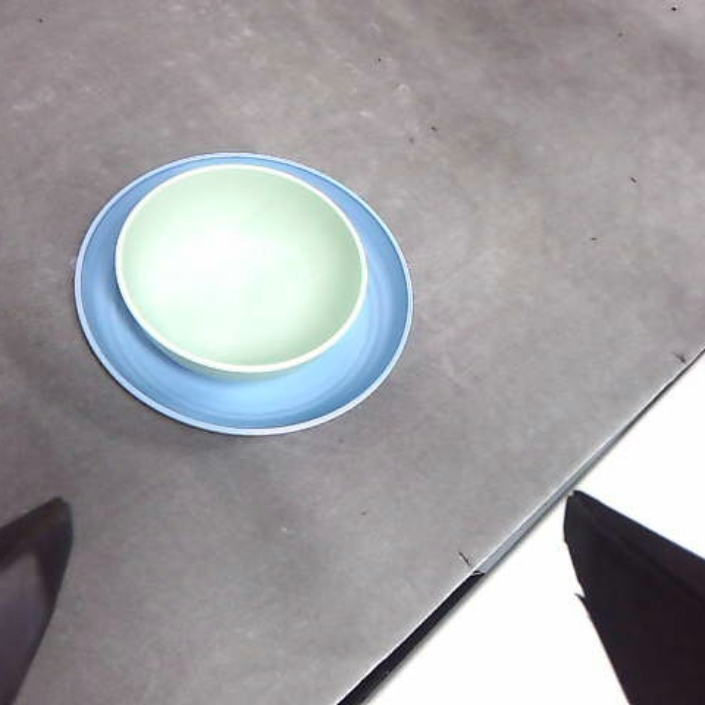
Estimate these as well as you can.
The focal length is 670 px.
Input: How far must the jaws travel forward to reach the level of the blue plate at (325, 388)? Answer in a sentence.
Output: Along the gripper's pointing direction, the blue plate lies ahead of the fingertips by 255 mm.
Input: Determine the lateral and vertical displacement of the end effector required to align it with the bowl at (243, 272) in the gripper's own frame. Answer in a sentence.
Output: To line the gripper up with the bowl at (243, 272) in its own frame, it should move 51 mm to the left and 29 mm down.
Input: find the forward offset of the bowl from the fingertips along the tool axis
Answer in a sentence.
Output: Only counting the approach direction, the bowl is forward of the fingertip plane by 310 mm.
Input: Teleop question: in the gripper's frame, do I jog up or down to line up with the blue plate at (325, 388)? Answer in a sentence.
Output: For pointing at the blue plate at (325, 388), the required vertical shift in the gripper's frame is down.
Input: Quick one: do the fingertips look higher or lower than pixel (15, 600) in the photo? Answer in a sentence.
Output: In the photo, the fingertips appear higher than pixel (15, 600).
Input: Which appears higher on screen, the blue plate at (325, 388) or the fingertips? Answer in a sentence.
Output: The blue plate at (325, 388) is higher in the photo.
